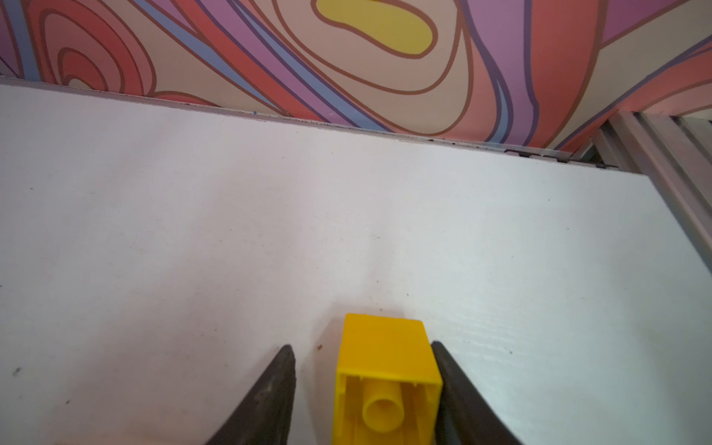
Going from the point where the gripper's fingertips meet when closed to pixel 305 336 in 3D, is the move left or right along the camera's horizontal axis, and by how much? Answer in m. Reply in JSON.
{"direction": "left", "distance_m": 0.022}

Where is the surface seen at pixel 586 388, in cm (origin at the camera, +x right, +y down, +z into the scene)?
(9.2, 6.4, 10.0)

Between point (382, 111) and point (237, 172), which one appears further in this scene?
point (382, 111)

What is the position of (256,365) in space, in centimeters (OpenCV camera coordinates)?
(-4.1, 5.5, 10.0)

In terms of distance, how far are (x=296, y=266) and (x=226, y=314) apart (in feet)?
0.117

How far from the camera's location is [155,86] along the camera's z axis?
271mm

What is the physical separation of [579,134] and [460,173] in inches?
6.49

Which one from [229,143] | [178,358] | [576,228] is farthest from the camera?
[229,143]

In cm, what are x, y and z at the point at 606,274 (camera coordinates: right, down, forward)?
(12.7, 2.7, 12.8)

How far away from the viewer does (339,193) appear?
15.1cm

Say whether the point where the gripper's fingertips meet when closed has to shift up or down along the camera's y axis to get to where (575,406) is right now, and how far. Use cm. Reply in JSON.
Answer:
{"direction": "down", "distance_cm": 1.8}

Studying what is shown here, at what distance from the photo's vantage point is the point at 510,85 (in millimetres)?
209

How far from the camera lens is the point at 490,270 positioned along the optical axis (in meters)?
0.127

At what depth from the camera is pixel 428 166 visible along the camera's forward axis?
0.545 ft

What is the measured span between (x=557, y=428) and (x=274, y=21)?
0.937ft

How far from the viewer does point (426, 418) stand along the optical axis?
75 millimetres

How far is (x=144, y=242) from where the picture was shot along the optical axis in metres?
0.130

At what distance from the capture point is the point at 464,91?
0.219 m

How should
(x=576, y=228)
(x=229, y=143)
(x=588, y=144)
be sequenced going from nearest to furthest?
(x=576, y=228), (x=229, y=143), (x=588, y=144)

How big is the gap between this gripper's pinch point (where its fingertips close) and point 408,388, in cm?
2.4

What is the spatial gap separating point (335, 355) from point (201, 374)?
2.06 inches

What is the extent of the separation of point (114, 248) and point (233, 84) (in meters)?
0.189

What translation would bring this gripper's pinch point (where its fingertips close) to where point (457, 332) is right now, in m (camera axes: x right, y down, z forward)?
(0.045, -0.004, 0.016)

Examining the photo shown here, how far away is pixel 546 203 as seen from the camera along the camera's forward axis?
153 mm

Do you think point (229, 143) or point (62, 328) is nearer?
point (62, 328)

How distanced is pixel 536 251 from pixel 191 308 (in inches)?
6.80
